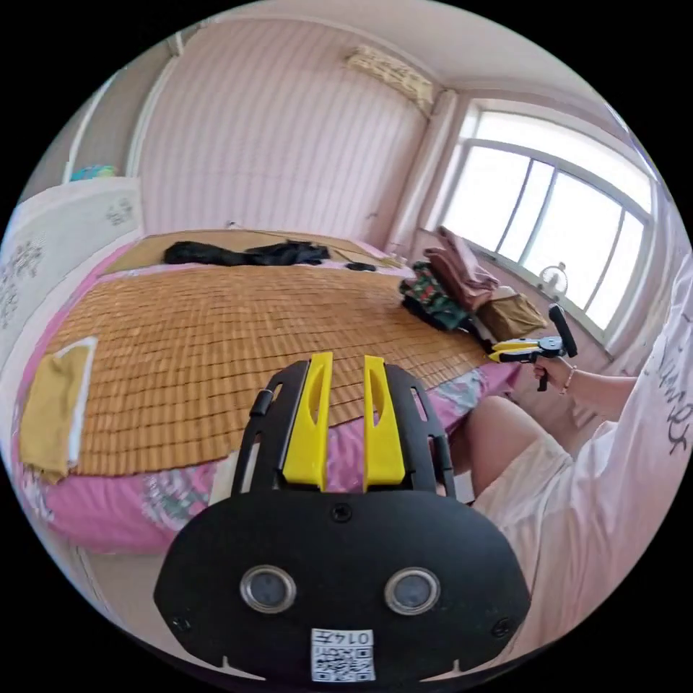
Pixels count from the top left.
checking depth order, the surface at column 413, row 284 or the surface at column 417, row 182 nearer the camera? Answer in a sentence. Answer: The surface at column 413, row 284 sits closer.
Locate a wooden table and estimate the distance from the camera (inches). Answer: I can't spot any wooden table.
Which lies at a shorter distance from the camera: the surface at column 478, row 411 or the surface at column 228, row 201? Tell me briefly. Answer: Should be the surface at column 478, row 411.
